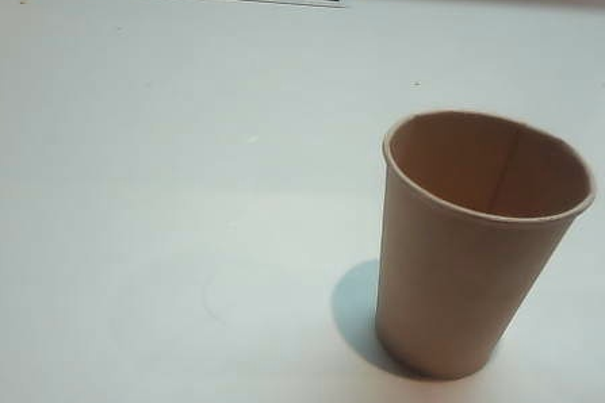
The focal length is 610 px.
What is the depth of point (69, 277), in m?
0.289
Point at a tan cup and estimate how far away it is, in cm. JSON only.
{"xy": [486, 192], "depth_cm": 26.2}
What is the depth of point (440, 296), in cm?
22.9
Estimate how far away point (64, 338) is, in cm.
26.1
